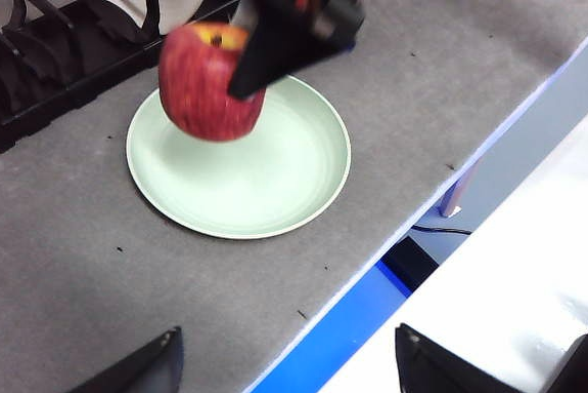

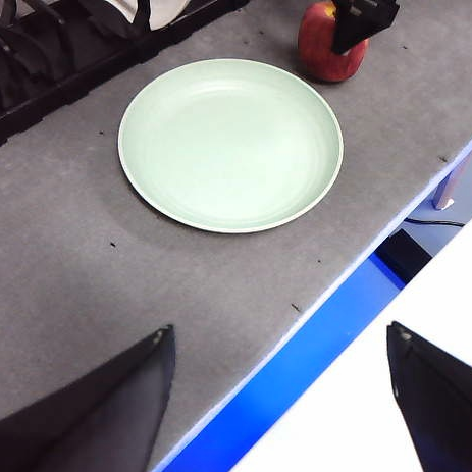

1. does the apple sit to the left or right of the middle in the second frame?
right
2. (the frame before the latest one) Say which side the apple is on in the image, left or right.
left
